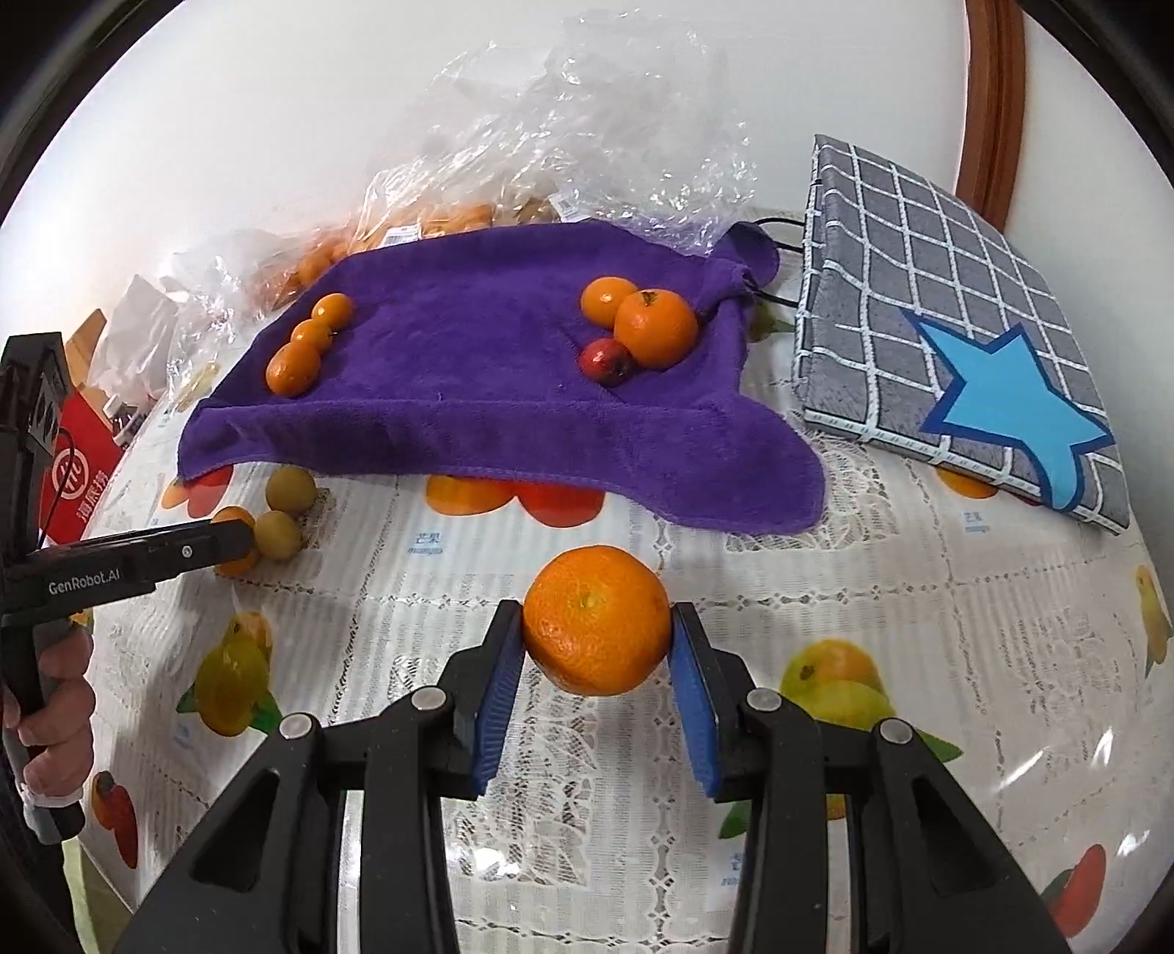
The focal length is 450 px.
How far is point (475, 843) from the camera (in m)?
0.108
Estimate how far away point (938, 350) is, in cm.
19.5
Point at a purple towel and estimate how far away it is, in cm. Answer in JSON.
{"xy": [454, 372], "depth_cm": 24.1}
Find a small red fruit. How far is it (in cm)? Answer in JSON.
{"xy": [605, 359], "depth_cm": 20.7}
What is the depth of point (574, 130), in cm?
28.1
